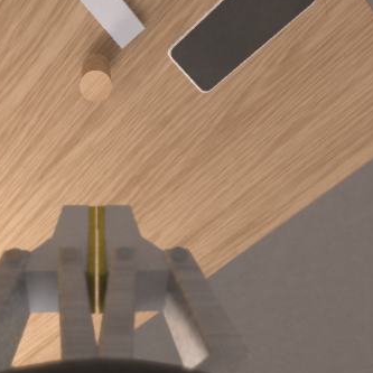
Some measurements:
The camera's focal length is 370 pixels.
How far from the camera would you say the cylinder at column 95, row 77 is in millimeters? 327mm
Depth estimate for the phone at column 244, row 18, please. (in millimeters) 381mm
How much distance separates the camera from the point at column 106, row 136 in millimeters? 428mm
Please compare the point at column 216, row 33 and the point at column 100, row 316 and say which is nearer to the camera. the point at column 216, row 33
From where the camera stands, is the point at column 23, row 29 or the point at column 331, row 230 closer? the point at column 23, row 29
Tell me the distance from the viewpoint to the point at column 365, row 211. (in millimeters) 1668mm
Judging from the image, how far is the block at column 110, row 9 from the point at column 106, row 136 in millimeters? 146mm
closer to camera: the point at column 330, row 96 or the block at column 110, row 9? the block at column 110, row 9
